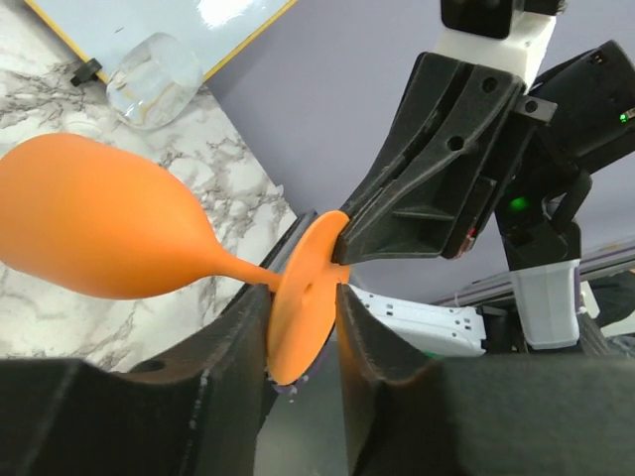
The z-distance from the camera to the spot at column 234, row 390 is 8.0 cm.
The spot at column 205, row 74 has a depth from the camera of 50.8 cm.
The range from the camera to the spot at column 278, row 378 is 15.7 cm.
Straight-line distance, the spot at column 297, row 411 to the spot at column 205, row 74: 48.8 cm.
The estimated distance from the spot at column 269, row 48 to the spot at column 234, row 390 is 67.5 cm.
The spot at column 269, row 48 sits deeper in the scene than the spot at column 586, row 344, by 16.9 cm.
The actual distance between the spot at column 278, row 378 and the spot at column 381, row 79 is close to 57.3 cm.
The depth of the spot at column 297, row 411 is 57.3 cm.
